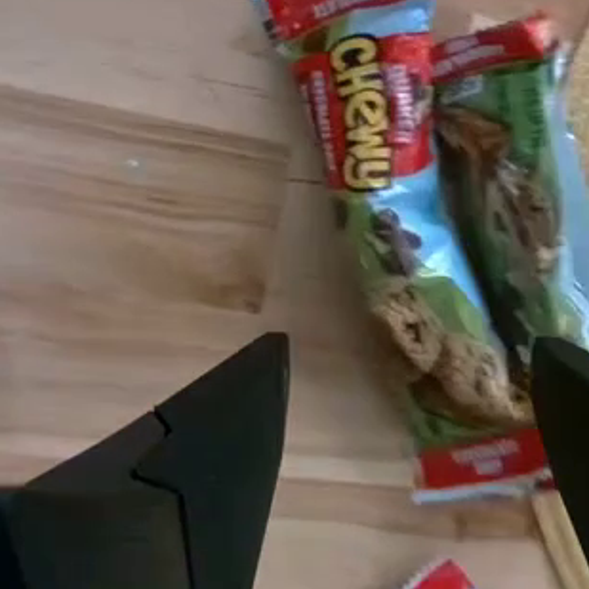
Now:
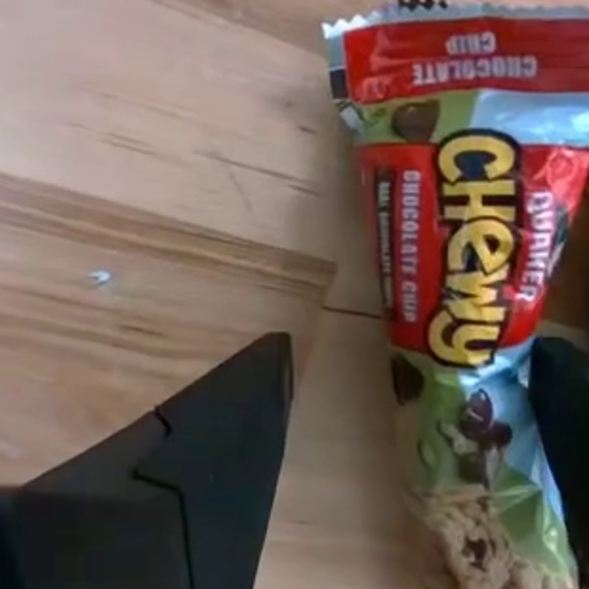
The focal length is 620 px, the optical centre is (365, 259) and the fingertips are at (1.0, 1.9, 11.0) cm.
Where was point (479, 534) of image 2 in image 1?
[413, 318]
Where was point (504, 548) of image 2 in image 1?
[433, 325]
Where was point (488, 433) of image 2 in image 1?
[395, 230]
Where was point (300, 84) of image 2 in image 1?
[248, 24]
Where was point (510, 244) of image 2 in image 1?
[384, 104]
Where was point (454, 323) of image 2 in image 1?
[356, 162]
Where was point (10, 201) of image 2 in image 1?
[74, 117]
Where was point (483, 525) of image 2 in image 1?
[414, 310]
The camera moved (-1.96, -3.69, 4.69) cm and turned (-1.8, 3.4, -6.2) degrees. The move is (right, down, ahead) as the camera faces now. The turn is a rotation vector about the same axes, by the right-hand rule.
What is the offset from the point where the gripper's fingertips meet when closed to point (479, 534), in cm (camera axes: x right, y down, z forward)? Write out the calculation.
In image 1: (413, 318)
Lens distortion: small
Corrected for the turn = (413, 318) rotated by (1.8, -3.4, 6.2) degrees = (371, 301)
Parallax in y = 301 - 534 = -233 px
Pixels from centre = 301 - 259 = 42 px
Depth = (focal length * move down - pixels from centre * move ahead) / parallax = (620 * (-3.69) - 42 * 4.69) / (-233) = (-2287.8 - 196.98) / (-233) = -2484.78 / (-233) = 10.7 cm
Right of the camera = (x - centre x) * depth / focal length = (479 - 365) * 10.7 / 620 = 2.0 cm
Down from the camera = (y - centre y) * depth / focal length = (534 - 259) * 10.7 / 620 = 4.7 cm
From the fingertips = (right, down, depth) - fingertips = (2.0, 4.7, 10.7) - (1.0, 1.9, 11.0) = (1.0, 2.8, -0.3) cm
Would closing now pinch that exact spot? no
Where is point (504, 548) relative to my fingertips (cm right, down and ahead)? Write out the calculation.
In image 1: (433, 325)
Lens distortion: small
Corrected for the turn = (433, 325) rotated by (1.8, -3.4, 6.2) degrees = (389, 310)
Parallax in y = 310 - 548 = -238 px
Pixels from centre = 310 - 259 = 51 px
Depth = (focal length * move down - pixels from centre * move ahead) / parallax = (620 * (-3.69) - 51 * 4.69) / (-238) = (-2287.8 - 239.19) / (-238) = -2526.99 / (-238) = 10.6 cm
Right of the camera = (x - centre x) * depth / focal length = (504 - 365) * 10.6 / 620 = 2.4 cm
Down from the camera = (y - centre y) * depth / focal length = (548 - 259) * 10.6 / 620 = 4.9 cm
From the fingertips = (right, down, depth) - fingertips = (2.4, 4.9, 10.6) - (1.0, 1.9, 11.0) = (1.4, 3.0, -0.4) cm
Would closing now pinch that exact spot? no
